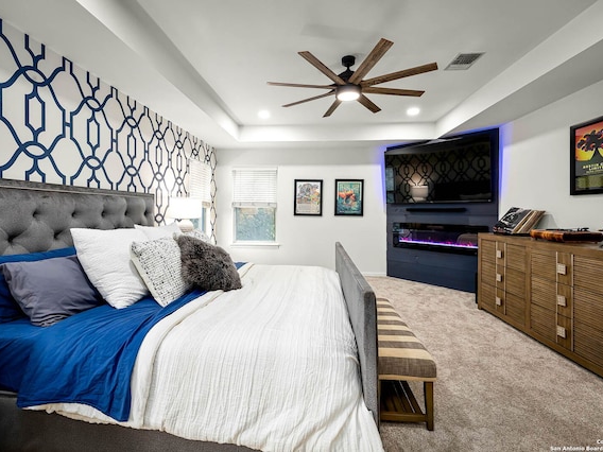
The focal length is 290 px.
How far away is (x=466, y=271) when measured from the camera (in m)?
4.39

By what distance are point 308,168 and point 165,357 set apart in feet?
14.8

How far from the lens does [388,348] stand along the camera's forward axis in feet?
5.31

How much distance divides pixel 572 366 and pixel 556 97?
8.43 ft

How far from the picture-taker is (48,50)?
6.76ft

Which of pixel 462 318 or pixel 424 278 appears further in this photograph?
pixel 424 278

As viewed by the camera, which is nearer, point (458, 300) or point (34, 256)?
point (34, 256)

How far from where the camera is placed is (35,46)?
196cm

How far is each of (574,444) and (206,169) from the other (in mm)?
5038

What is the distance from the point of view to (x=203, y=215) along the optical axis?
197 inches

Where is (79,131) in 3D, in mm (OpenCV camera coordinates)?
(-1759, -752, 2316)

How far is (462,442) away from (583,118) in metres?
3.14

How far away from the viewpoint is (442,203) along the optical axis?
468 centimetres

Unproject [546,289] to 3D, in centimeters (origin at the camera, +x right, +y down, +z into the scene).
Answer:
(214, 55, 256)

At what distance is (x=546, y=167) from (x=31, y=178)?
15.5ft

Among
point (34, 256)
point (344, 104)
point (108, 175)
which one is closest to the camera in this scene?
point (34, 256)

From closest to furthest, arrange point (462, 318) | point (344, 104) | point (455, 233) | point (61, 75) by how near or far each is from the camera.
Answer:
point (61, 75), point (462, 318), point (344, 104), point (455, 233)

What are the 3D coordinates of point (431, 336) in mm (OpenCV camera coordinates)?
(1223, 1043, 2754)

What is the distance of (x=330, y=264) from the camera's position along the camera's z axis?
5457 mm

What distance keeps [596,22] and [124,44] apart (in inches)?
129

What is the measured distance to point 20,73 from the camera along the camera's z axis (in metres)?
1.87

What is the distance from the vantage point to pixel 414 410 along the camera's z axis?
1.64 meters

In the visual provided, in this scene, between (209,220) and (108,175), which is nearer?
(108,175)
